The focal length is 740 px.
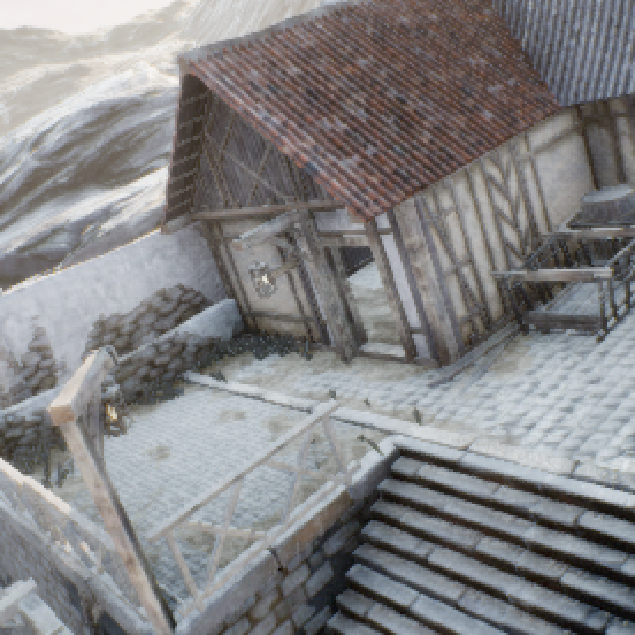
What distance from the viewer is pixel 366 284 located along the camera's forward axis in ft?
56.8

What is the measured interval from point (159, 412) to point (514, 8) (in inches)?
425

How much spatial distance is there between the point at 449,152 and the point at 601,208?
3.40m

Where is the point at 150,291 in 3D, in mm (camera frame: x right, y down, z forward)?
(-3621, -612, 15495)

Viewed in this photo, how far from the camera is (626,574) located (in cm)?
786

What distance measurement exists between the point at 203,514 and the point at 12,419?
18.1 feet

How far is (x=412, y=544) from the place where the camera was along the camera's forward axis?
9.75 m

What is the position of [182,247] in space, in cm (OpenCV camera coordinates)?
(-298, -157, 1574)

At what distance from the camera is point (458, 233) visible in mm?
12080

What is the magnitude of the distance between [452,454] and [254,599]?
10.2 feet

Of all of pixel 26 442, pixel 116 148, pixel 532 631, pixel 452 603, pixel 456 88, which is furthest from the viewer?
pixel 116 148

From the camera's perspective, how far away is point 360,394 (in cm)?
1232

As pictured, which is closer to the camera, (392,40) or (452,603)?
(452,603)

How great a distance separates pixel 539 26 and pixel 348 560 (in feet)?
34.7

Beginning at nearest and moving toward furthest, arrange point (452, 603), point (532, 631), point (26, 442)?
point (532, 631)
point (452, 603)
point (26, 442)

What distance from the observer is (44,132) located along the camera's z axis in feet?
95.4

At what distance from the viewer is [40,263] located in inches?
874

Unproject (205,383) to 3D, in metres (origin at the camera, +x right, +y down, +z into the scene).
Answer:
(-2.29, 1.26, 14.70)

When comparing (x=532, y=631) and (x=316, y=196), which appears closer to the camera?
(x=532, y=631)

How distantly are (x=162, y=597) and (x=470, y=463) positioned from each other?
4.07 metres

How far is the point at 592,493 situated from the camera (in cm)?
845

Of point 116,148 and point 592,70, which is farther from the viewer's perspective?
point 116,148

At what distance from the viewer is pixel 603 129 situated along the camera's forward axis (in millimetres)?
14150
